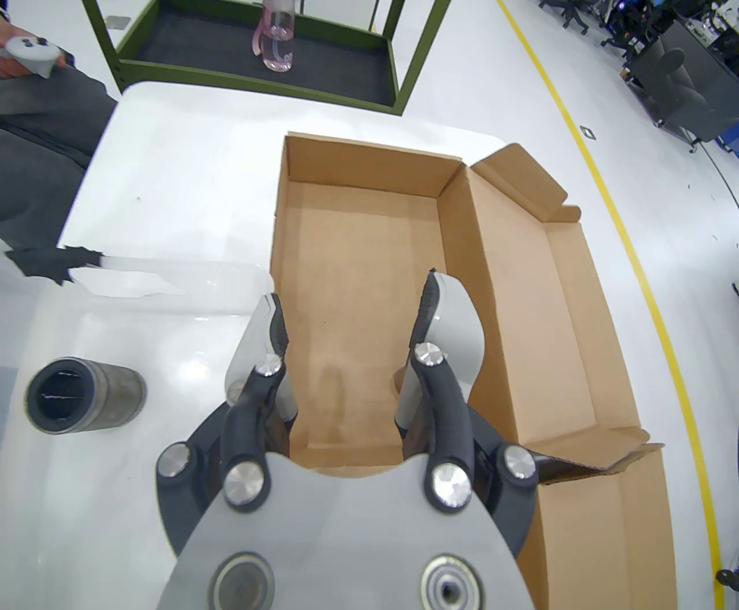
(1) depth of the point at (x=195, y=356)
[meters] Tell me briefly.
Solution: The point at (x=195, y=356) lies at roughly 0.264 m from the camera.
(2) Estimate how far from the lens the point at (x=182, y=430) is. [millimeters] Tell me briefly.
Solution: Looking through the camera, the point at (x=182, y=430) is about 241 mm away.
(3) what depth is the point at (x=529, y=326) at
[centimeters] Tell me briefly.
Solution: The point at (x=529, y=326) is at a depth of 29.3 cm.
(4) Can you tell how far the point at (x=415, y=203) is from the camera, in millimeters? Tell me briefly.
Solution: Seen from the camera, the point at (x=415, y=203) lies at a depth of 376 mm.
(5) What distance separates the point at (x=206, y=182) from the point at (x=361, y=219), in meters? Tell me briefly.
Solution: Measured point to point, the point at (x=206, y=182) and the point at (x=361, y=219) are 0.194 m apart.
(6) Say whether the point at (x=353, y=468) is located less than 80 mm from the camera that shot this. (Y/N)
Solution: N
